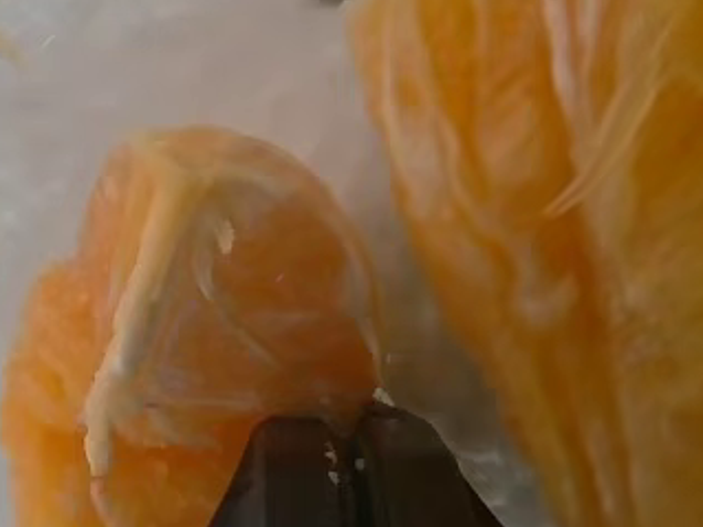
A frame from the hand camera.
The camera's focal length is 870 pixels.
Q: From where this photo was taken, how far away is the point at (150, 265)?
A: 77 mm.
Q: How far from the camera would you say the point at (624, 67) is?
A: 66 mm.
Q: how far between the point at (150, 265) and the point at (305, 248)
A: 16 mm.
